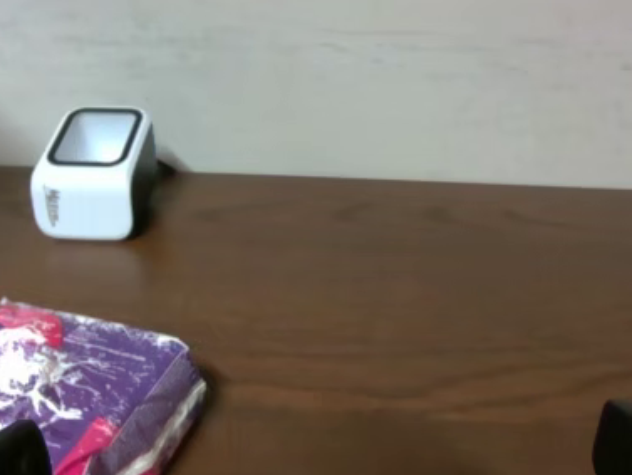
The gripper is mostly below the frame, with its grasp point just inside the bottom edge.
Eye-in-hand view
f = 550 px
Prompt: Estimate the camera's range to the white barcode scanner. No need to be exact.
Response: 18 in, roughly.

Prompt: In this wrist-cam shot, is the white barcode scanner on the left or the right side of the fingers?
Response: Left, no doubt.

